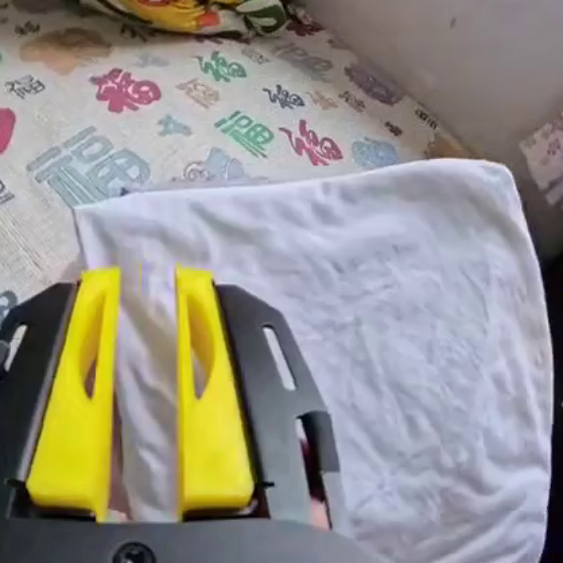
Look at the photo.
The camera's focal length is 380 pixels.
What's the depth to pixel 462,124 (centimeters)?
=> 98.9cm or so.
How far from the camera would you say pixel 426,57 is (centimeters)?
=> 93.7cm, roughly.
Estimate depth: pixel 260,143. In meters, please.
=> Depth: 0.659m.
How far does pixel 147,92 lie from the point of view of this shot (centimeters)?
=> It's roughly 61.3cm from the lens.
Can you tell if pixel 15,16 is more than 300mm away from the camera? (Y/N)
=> Y
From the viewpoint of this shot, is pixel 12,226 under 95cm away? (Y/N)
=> Y
